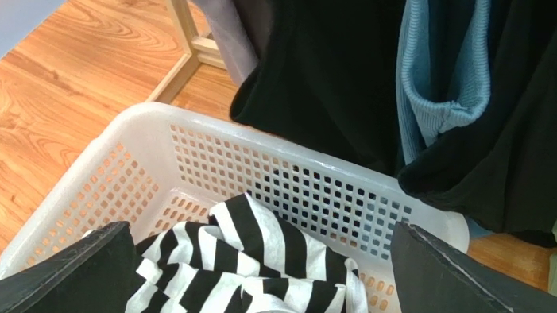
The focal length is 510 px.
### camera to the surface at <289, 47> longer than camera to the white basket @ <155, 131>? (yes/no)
No

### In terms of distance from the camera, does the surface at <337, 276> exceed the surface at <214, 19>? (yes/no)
Yes

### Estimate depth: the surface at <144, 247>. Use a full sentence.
In this image, the depth of the surface at <144, 247> is roughly 480 mm.

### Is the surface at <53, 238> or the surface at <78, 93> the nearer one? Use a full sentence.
For the surface at <53, 238> versus the surface at <78, 93>, closer to the camera is the surface at <53, 238>.

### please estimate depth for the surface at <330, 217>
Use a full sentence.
The camera is separated from the surface at <330, 217> by 483 mm.

